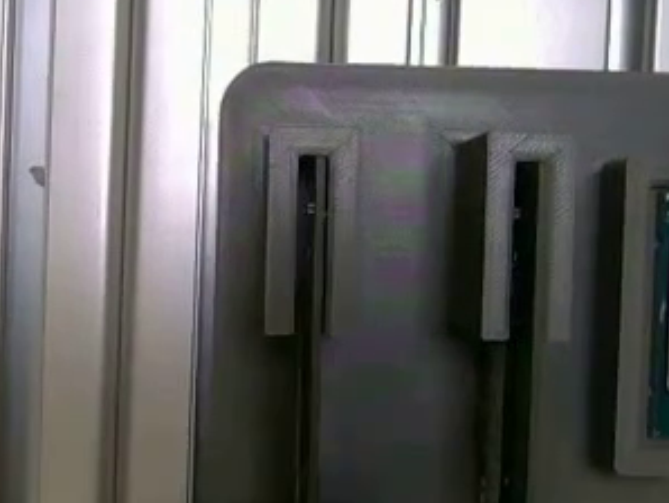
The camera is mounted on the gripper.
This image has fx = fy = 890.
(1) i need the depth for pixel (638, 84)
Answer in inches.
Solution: about 7 inches
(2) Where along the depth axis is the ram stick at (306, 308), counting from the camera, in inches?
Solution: about 6 inches
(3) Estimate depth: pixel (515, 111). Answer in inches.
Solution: about 7 inches
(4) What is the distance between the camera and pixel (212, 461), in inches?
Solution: about 7 inches
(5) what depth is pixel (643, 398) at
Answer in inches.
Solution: about 7 inches
